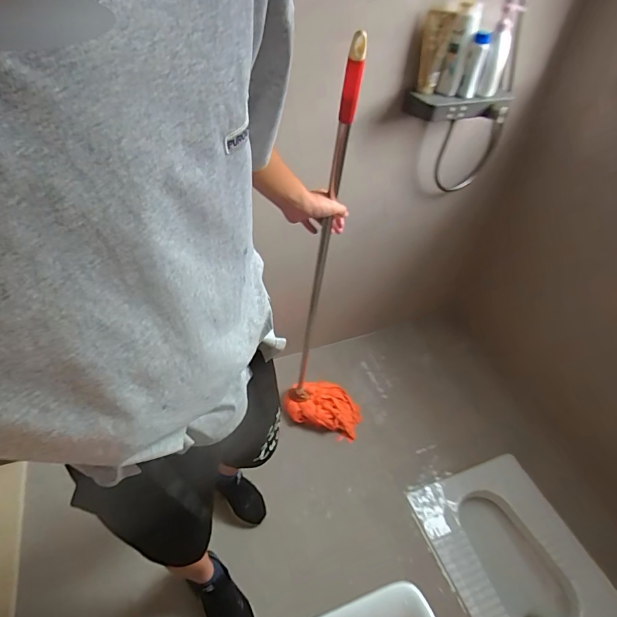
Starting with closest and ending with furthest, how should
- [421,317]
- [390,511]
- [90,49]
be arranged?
1. [90,49]
2. [390,511]
3. [421,317]

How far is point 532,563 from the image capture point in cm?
139.8

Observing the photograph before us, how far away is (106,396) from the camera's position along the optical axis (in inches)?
11.46

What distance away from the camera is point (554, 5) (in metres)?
1.32

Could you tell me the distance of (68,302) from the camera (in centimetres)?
23.8

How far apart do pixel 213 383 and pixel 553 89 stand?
1.66 meters

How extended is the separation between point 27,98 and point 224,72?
0.409ft

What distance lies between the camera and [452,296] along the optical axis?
2186mm

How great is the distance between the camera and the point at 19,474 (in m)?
1.36

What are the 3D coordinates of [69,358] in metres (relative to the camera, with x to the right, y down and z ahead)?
(-0.148, 0.031, 0.255)

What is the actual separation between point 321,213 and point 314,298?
0.34 meters

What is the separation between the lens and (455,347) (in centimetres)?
212.7

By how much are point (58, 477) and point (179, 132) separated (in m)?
1.51

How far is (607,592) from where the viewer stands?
1.27m

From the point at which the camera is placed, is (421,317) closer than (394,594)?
No

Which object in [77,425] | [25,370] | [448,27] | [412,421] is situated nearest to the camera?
[25,370]

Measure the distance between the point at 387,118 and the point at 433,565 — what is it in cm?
141.0

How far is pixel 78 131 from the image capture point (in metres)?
0.20

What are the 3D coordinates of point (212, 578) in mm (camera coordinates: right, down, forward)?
(-257, 722, 1102)

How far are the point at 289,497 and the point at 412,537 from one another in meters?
0.42

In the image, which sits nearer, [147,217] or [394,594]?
[147,217]

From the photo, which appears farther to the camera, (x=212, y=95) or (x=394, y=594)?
(x=394, y=594)

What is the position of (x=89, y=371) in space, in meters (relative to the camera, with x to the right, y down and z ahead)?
(-0.143, 0.041, 0.269)
